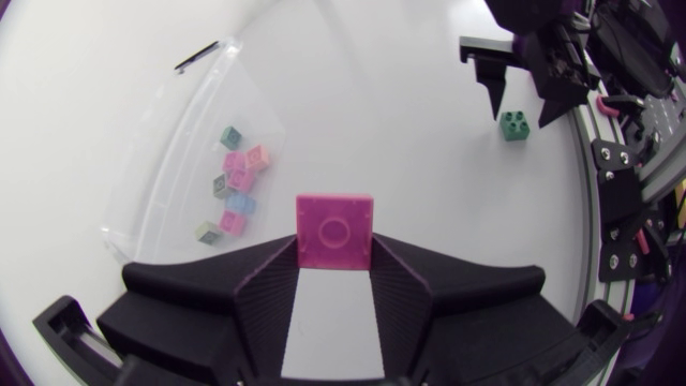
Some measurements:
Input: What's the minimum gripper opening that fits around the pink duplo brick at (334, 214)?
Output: 1.2 in
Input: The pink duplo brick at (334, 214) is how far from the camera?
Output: 3.7 in
